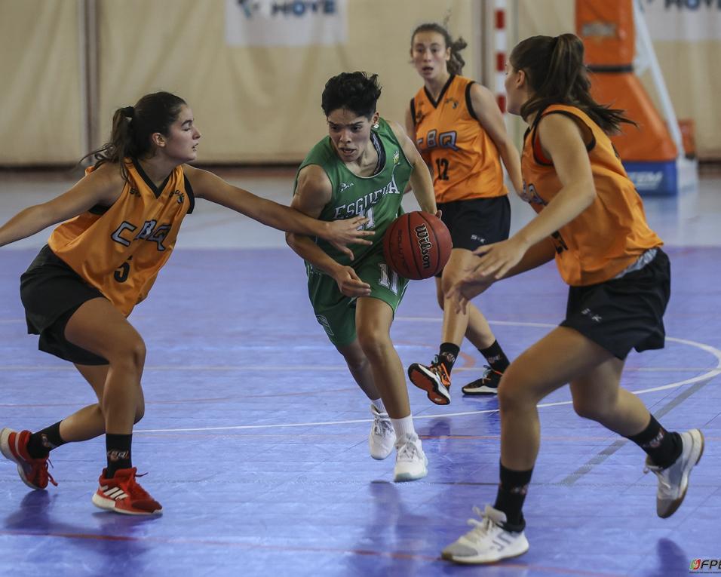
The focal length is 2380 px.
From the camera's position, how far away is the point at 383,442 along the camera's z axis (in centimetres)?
904

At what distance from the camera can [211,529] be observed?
7.51 m

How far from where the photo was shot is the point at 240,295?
55.6 feet

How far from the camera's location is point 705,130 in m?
31.8

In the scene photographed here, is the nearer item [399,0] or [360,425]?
[360,425]

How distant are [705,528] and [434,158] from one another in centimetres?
511

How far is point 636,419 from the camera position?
7.26m

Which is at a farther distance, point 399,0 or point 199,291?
point 399,0

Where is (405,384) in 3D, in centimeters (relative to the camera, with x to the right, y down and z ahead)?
(16, 35, 862)

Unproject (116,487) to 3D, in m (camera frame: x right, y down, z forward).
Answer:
(-0.80, 0.65, 7.83)

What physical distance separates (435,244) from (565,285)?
839 centimetres

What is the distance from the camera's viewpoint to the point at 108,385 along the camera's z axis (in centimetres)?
779

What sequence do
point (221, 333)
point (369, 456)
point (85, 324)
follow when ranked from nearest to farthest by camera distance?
point (85, 324)
point (369, 456)
point (221, 333)

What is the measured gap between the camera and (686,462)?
7488 mm

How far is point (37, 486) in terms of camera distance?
8.44m

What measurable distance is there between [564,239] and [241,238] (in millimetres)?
16100

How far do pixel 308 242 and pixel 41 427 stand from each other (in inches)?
81.9

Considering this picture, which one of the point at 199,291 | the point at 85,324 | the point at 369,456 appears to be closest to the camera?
the point at 85,324

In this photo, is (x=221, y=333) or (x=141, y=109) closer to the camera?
(x=141, y=109)

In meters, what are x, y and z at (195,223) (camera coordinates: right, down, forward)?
(-1.79, -0.70, 25.84)

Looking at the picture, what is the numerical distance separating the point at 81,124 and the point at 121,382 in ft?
86.4

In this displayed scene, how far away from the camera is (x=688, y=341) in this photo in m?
13.1

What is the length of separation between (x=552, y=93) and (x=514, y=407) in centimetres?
98
